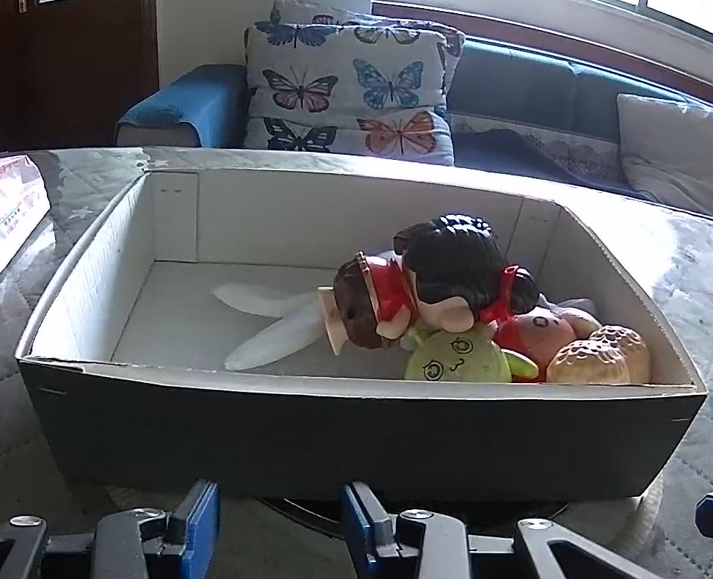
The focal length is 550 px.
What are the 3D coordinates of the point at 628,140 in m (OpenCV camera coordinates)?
(0.954, -0.538, 1.692)

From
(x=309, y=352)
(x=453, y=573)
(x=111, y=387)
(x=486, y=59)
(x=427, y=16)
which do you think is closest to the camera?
(x=453, y=573)

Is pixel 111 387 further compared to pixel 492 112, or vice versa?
pixel 492 112

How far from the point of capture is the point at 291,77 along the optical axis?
1.478 metres

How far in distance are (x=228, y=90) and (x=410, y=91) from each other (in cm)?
50.4

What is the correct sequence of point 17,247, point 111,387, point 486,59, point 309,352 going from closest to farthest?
point 111,387
point 309,352
point 17,247
point 486,59

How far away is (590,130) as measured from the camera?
1737mm

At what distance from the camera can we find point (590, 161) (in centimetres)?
173.4

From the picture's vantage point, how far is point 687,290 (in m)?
0.418

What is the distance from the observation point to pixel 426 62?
4.883ft

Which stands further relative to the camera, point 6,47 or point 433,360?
point 6,47

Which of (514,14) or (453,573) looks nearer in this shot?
(453,573)

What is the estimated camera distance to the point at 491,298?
0.234 m

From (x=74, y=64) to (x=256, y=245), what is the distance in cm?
210.2

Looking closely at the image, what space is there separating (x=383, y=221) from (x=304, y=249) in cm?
5.4

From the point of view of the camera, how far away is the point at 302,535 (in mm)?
198

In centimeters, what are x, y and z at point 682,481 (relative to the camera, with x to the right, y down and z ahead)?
(17.5, 9.2, 23.8)

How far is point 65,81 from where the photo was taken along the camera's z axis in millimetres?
1938

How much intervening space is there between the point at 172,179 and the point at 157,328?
0.093 m

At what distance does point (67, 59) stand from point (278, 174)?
2131mm

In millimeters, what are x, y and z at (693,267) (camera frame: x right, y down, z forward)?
(331, -32, 462)

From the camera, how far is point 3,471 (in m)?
0.196

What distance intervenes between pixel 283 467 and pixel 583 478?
0.129m
